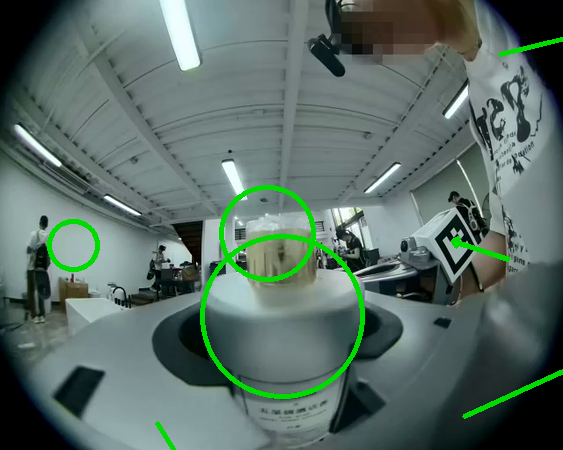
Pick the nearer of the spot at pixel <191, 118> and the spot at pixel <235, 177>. The spot at pixel <191, 118>.
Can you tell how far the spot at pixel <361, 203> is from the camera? 15.3 ft.
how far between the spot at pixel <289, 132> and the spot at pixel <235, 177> 3.9 ft.
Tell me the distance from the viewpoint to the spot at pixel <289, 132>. 5.7 ft.
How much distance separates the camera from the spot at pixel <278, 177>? 10.0 ft.
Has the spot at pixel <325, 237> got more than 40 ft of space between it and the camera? Nope.
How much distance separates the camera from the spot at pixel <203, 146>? 6.1 ft.
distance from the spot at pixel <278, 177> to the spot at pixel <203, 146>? 5.6 ft.
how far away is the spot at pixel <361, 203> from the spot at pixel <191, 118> 18.1 ft.
